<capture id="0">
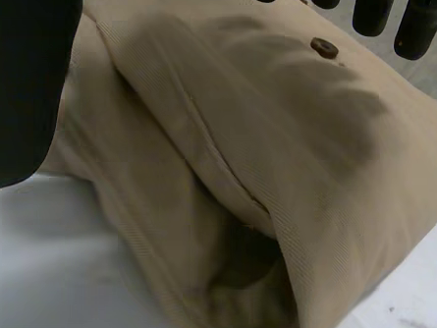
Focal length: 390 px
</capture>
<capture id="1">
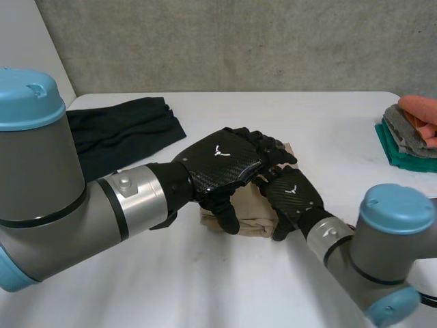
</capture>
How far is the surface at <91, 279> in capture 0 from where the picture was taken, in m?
It's roughly 0.119m from the lens.
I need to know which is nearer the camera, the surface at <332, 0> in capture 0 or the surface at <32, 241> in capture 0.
The surface at <32, 241> in capture 0 is in front.
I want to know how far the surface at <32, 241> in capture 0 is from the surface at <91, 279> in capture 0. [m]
Around 0.021m, point to point.
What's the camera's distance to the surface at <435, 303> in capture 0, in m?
Depth: 0.177m.
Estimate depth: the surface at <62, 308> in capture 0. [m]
Depth: 0.108m.
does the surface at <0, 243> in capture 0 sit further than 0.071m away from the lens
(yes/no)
yes
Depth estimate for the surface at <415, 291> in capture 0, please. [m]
Looks like 0.177m.
